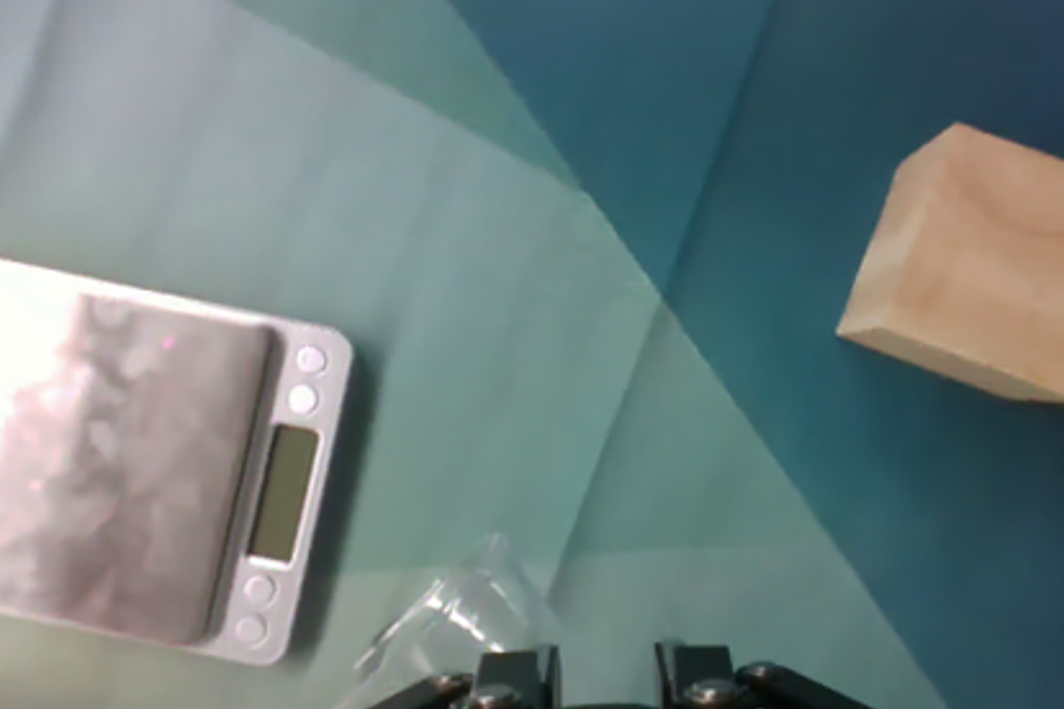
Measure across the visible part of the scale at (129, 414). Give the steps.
True size ≈ 10.2 cm
Edges: (80, 629), (149, 294)
Size in pixels = √((149 - 80)² + (629 - 294)²) = 342 px
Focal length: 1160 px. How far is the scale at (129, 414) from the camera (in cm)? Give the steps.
Depth = focal length · true size / size in pixels = 1160 · 10.2 / 342 = 34.6 cm
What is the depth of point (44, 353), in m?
0.351
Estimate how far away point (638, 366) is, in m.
0.368
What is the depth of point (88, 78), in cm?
36.9
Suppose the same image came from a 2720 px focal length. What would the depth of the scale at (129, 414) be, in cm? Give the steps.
Depth = focal length · true size / size in pixels = 2720 · 10.2 / 342 = 81.1 cm
